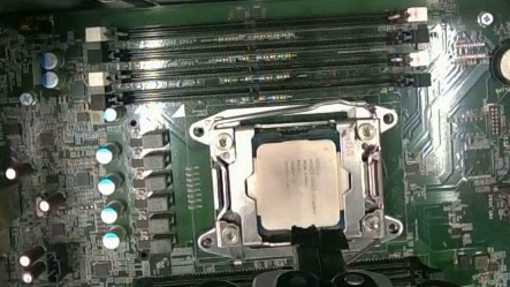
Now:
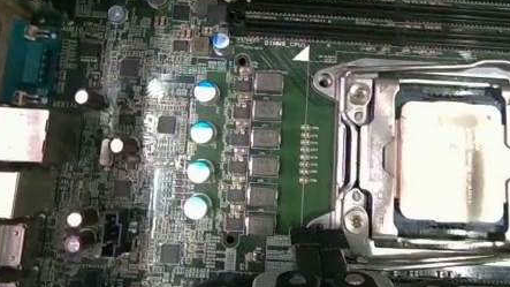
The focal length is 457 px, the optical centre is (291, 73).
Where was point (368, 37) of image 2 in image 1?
[231, 91]
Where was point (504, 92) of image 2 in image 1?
[339, 127]
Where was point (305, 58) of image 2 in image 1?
[182, 114]
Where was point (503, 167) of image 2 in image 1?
[340, 184]
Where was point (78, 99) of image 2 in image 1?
[9, 176]
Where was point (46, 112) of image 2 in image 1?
out of view
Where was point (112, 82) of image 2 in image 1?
[35, 152]
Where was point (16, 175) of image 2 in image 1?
out of view
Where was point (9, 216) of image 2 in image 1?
out of view
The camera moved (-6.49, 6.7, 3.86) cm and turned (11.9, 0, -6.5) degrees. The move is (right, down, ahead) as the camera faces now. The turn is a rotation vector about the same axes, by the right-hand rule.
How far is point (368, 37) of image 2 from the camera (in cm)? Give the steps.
Match in image 1: (231, 91)
Lens distortion: small
Without the rotation = (231, 91) rotated by (-11.9, 0, 6.5) degrees = (222, 181)
Shift in x = 222 - 368 = -146 px
Pixels from centre = 222 - 291 = -69 px
Depth = (focal length × move right - pixels from centre × move ahead) / shift = (457 × (-6.49) - (-69) × 3.86) / (-146) = (-2965.93 - (-266.34)) / (-146) = -2699.59 / (-146) = 18.5 cm
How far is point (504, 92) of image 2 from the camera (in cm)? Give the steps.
Match in image 1: (339, 127)
Lens distortion: small
Without the rotation = (339, 127) rotated by (-11.9, 0, 6.5) degrees = (329, 232)
Shift in x = 329 - 504 = -175 px
Pixels from centre = 329 - 291 = 38 px
Depth = (focal length × move right - pixels from centre × move ahead) / shift = (457 × (-6.49) - 38 × 3.86) / (-175) = (-2965.93 - 146.68) / (-175) = -3112.61 / (-175) = 17.8 cm
